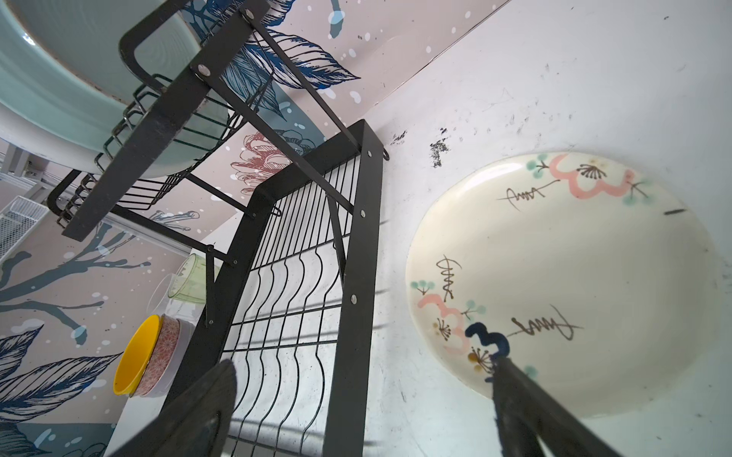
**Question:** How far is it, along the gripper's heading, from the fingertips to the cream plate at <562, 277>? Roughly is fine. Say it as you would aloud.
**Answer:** Nine centimetres.

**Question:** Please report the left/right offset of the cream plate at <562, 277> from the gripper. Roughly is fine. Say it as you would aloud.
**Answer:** Fifteen centimetres to the right.

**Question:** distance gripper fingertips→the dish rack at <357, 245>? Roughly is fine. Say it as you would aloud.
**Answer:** Seventeen centimetres.

